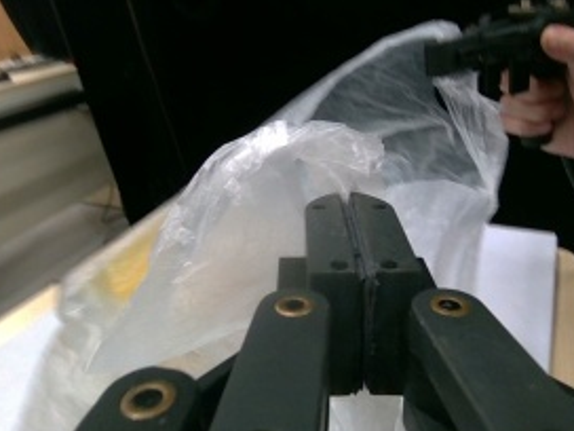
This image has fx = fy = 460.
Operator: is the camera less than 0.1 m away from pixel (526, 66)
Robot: No
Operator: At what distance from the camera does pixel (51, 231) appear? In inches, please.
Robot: I'd estimate 89.4 in.
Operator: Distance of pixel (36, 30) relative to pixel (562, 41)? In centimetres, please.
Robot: It comes to 228.8 cm.
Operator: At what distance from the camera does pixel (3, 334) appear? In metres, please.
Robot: The depth is 0.517 m.
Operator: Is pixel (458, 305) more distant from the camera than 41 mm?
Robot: Yes
